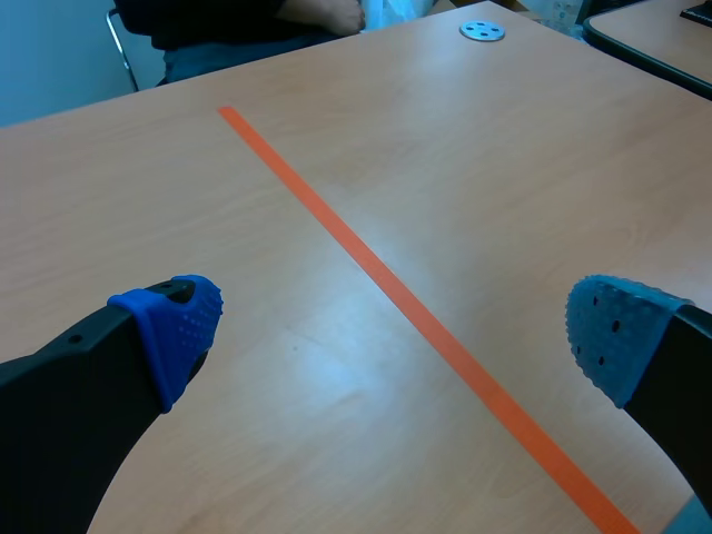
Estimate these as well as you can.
So how far away from us is point (544, 62) in this picture?
(A) 681 mm
(B) 1470 mm
(C) 315 mm
A
What is the distance between the camera and point (85, 156)?
(A) 239 mm
(B) 484 mm
B
What's the spatial distance between point (36, 75) and point (85, 156)?
(A) 578 mm
(B) 900 mm
A
Is point (683, 276) in excess of 300 mm from the lens?
(A) No
(B) Yes
B
Distance of point (36, 75) from camera < 600 mm?
(A) Yes
(B) No
B
For this photo, is point (654, 117) or point (90, 369) closer to the camera?
(A) point (654, 117)
(B) point (90, 369)
B
Could you work out the distance between point (90, 369) and point (498, 104)?
(A) 170 mm
(B) 624 mm
(C) 89 mm
(D) 326 mm
B
How far back from the lens is point (498, 104)?
(A) 594 mm
(B) 404 mm
(C) 873 mm
A
